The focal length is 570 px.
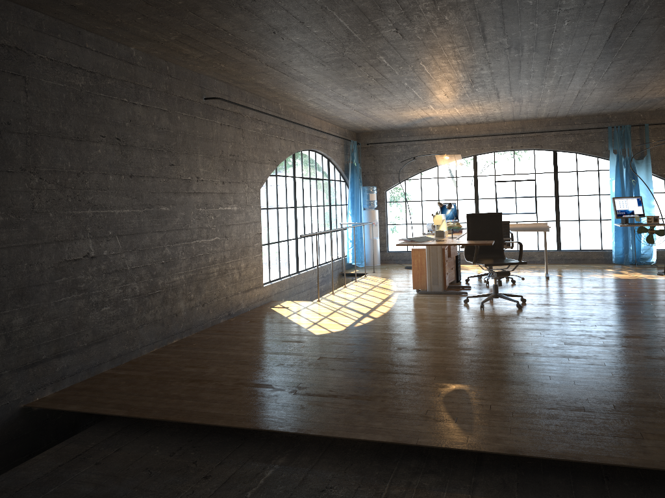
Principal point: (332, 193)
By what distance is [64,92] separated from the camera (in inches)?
156

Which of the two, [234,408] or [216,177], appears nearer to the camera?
[234,408]

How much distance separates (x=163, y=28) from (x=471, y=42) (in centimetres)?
252

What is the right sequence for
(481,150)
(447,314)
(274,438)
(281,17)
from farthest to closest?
(481,150) > (447,314) > (281,17) > (274,438)

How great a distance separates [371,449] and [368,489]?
41 cm

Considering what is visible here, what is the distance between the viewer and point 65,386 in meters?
3.87

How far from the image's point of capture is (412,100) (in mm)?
7664

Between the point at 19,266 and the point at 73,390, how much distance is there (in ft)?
3.03

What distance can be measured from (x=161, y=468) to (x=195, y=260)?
279 centimetres

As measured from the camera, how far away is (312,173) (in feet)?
102

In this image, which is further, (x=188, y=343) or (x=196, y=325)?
(x=196, y=325)

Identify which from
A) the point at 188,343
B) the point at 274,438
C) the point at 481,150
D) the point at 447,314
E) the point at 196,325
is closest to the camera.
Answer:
the point at 274,438

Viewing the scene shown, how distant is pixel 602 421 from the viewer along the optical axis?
2979mm

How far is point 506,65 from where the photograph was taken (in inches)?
227

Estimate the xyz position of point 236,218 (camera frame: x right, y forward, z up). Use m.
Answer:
(-1.06, 6.28, -0.28)

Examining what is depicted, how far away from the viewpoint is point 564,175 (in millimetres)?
20918

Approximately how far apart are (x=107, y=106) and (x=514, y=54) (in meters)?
3.61

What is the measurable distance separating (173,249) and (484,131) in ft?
22.3

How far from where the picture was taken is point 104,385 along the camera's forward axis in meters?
3.90

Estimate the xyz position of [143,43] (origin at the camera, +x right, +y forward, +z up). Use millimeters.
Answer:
(-1502, 4565, 1199)

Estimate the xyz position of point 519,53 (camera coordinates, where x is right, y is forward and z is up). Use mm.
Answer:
(1735, 5325, 1302)

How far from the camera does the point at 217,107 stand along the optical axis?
5.98 meters

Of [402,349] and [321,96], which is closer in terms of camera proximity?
[402,349]
